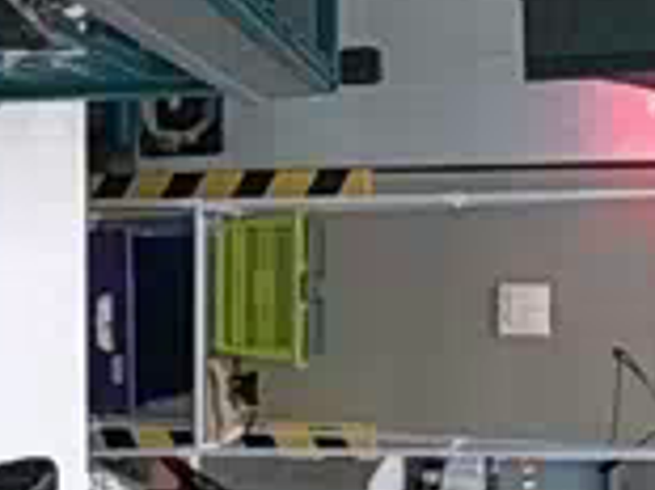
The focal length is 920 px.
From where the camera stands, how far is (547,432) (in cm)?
220.3

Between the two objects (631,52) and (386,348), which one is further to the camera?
(386,348)

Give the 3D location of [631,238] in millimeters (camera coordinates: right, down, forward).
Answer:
(740, -15, 2171)

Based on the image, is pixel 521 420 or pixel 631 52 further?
pixel 521 420

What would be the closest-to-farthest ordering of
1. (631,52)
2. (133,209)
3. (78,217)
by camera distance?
(78,217)
(631,52)
(133,209)

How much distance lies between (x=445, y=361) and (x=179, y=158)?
0.871 metres

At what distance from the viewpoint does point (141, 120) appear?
2.487 metres

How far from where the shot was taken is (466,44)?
7.474 feet

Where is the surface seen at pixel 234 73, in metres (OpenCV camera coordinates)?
(-0.049, -0.092, 0.501)

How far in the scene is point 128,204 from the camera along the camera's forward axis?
2127mm

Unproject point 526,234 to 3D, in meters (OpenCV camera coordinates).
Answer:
(0.492, -0.026, 2.226)

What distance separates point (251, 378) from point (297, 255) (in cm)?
32.5

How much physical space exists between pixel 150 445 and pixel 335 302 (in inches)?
22.18

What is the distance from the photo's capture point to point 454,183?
229.3 centimetres

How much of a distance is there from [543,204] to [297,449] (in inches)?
33.63

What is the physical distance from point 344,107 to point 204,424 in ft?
2.835

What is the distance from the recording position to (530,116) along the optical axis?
2.247 m

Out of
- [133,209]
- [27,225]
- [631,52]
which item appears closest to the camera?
[27,225]

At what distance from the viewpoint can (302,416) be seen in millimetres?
2342

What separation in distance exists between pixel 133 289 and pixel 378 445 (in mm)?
696

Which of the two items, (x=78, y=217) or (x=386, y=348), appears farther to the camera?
(x=386, y=348)

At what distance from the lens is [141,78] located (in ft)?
1.775

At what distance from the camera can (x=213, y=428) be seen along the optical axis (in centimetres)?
205.1
